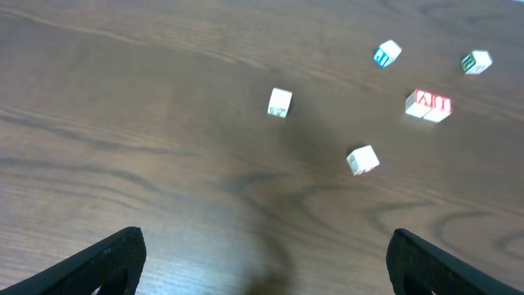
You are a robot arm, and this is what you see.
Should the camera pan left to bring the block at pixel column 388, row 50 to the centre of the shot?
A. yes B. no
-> B
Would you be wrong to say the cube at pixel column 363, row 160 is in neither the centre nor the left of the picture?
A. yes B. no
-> B
